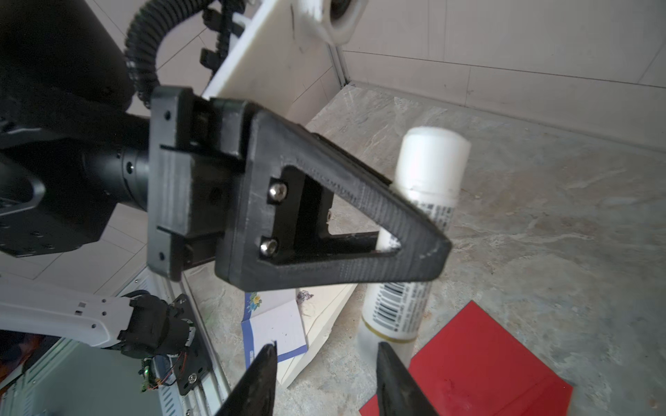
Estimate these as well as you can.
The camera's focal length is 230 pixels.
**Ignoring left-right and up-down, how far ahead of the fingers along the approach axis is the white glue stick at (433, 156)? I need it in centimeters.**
The fingertips would draw even with the white glue stick at (433, 156) after a forward move of 1.9 centimeters.

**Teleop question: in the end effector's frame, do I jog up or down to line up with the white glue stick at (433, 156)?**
In the gripper's frame, pointing straight at the white glue stick at (433, 156) requires the gripper to move up.

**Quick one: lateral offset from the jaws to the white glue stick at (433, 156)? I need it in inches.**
For the fingers to line up with the white glue stick at (433, 156), the hand should shift 1.6 inches to the right.

